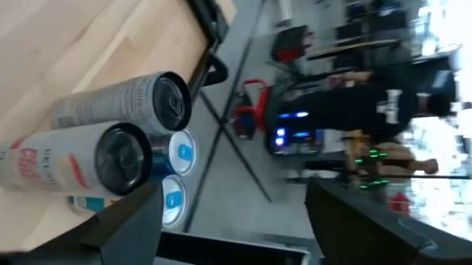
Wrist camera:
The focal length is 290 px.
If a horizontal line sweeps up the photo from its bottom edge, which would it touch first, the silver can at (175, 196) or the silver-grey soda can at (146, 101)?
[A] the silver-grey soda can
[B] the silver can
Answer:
[B] the silver can
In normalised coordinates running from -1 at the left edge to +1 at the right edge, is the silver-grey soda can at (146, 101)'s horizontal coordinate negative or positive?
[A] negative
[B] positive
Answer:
[A] negative
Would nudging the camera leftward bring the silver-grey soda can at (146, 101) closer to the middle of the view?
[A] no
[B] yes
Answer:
[B] yes
